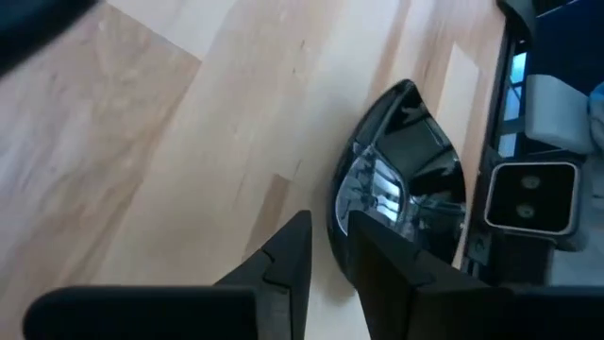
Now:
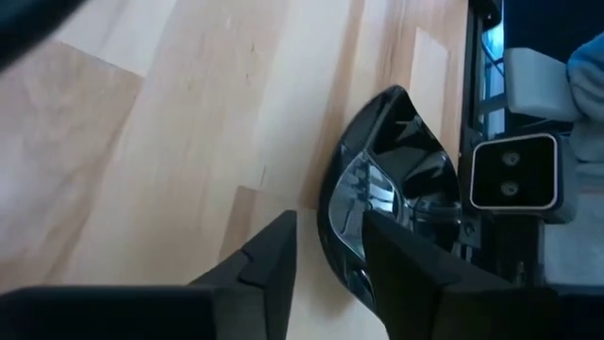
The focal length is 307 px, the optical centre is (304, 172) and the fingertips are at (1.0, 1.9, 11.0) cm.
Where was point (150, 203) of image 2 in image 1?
[194, 182]
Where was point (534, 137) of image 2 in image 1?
[556, 164]
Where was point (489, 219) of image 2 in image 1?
[499, 237]
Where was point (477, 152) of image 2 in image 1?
[497, 172]
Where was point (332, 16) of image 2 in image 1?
[378, 19]
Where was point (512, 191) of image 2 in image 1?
[528, 214]
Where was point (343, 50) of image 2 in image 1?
[384, 55]
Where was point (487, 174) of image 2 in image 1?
[504, 194]
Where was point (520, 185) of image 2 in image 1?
[536, 209]
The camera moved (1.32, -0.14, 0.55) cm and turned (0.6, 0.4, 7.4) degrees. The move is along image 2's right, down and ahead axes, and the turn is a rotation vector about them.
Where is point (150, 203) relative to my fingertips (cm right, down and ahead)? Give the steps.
Same point in image 1: (194, 182)
Lens distortion: small
Without the rotation = (194, 182) rotated by (-0.6, -0.4, -7.4) degrees = (194, 200)
Disparity in x = 194 - 150 = 44 px
Pixels from centre = 194 - 304 = -110 px
Depth = (focal length * move right - pixels from centre * move ahead) / disparity = (307 * 1.32 - (-110) * 0.55) / 44 = (405.24 - (-60.5)) / 44 = 465.74 / 44 = 10.6 cm
Right of the camera = (x - centre x) * depth / focal length = (150 - 304) * 10.6 / 307 = -5.3 cm
Down from the camera = (y - centre y) * depth / focal length = (203 - 172) * 10.6 / 307 = 1.1 cm
Offset = (right, down, depth) - fingertips = (-5.3, 1.1, 10.6) - (1.0, 1.9, 11.0) = (-6.3, -0.8, -0.4) cm
If I closed now, would that point be between the fingertips? no
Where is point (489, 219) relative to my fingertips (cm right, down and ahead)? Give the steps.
Same point in image 1: (499, 237)
Lens distortion: small, but the parallax is too slight for a reliable depth
Depth by eye: about 18.2 cm
Right of the camera = (x - centre x) * depth / focal length = (489 - 304) * 18.2 / 307 = 11.0 cm
Down from the camera = (y - centre y) * depth / focal length = (219 - 172) * 18.2 / 307 = 2.8 cm
Offset = (right, down, depth) - fingertips = (11.0, 2.8, 18.2) - (1.0, 1.9, 11.0) = (10.0, 0.9, 7.2) cm
If I closed now, would that point be between the fingertips? no
